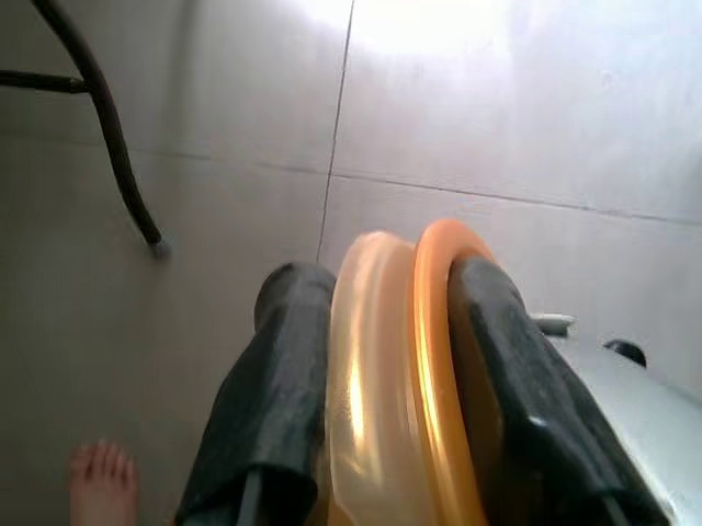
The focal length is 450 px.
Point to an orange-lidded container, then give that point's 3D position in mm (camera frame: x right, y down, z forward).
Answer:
(406,382), at (7, 19, 68)

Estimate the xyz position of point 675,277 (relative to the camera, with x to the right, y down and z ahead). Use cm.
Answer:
(46.1, 2.7, 64.3)

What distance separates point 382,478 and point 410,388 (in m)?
0.01

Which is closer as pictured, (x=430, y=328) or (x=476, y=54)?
(x=430, y=328)

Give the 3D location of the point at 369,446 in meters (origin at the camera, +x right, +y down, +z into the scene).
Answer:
(0.002, 0.026, 0.062)

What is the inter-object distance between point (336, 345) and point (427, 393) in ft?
0.05

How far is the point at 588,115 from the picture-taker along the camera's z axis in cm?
64.1

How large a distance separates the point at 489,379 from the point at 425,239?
3.8cm

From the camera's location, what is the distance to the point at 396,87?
65.3 centimetres

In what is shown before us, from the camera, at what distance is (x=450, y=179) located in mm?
652

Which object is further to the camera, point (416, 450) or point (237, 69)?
point (237, 69)

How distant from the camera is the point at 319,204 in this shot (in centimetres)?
66.2

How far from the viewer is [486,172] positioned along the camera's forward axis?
649 mm

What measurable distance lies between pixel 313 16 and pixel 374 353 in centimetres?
69.6

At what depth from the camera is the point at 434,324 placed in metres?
0.07

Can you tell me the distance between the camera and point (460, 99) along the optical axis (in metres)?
0.65

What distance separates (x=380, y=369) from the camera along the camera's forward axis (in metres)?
0.07
